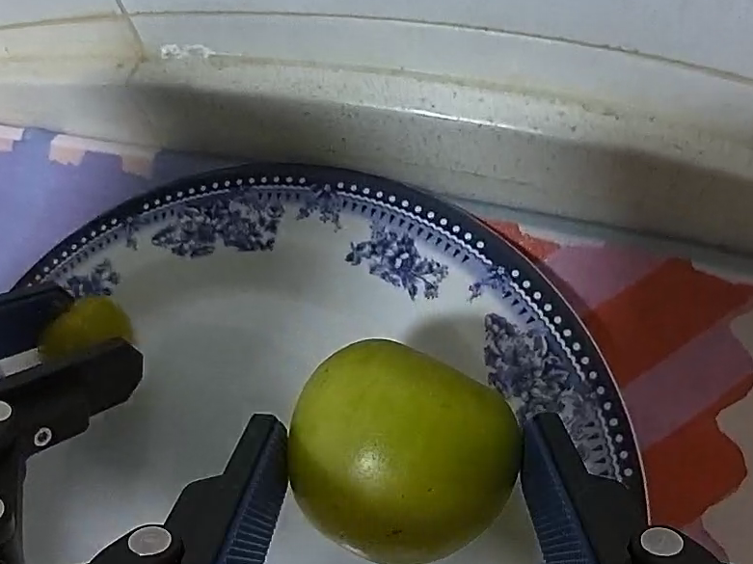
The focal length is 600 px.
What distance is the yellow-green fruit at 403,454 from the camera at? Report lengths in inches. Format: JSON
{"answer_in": 4.0}
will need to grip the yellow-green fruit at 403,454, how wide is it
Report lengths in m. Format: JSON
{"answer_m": 0.044}
